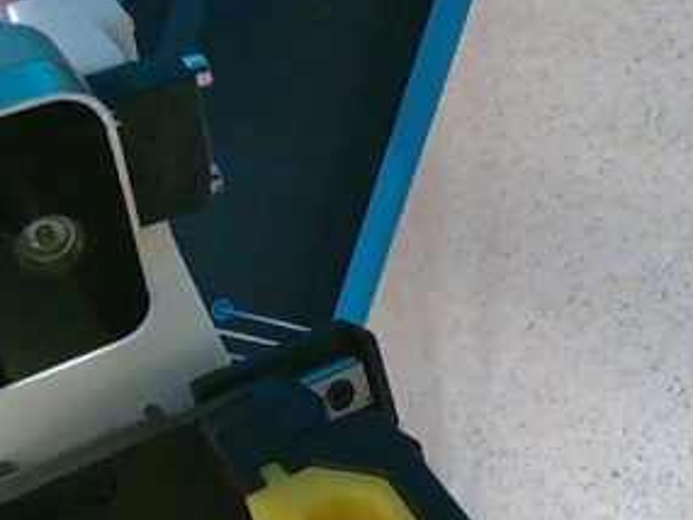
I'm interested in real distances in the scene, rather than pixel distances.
The straight-line distance between point (567, 183) and point (621, 380) is 13.7 cm.
As far as I can tell, point (370, 285) is 79.2 cm from the camera.
Point (278, 460) and point (183, 321) are 3.3 cm apart.
Taking point (183, 321) as the reference, point (567, 183) is farther away by 40.5 cm.
Of point (621, 380) and point (222, 91), the lower depth value goes to point (621, 380).
The camera sees point (278, 460) at a depth of 14.1 cm.
Relative to the camera, point (417, 219) sits at a depth of 72.5 cm.
